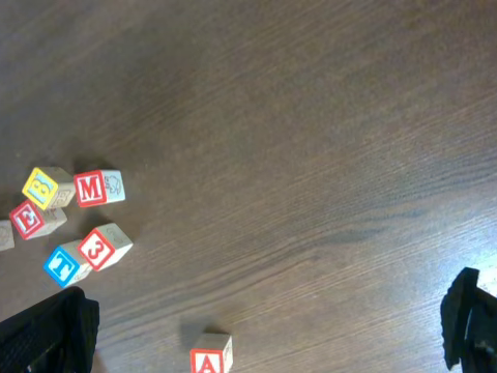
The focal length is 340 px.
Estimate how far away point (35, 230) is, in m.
0.321
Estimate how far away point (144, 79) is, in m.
0.326
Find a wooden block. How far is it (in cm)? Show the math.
Position in the image: (105, 247)
Edge pixels: (88, 262), (120, 230)
Size in the image = √((120 - 88)² + (262 - 230)²) = 45 px
Real size ≈ 4.0 cm
Depth = focal length · real size / size in the image = 340 · 4.0 / 45 = 30.2 cm
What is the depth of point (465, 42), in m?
0.273
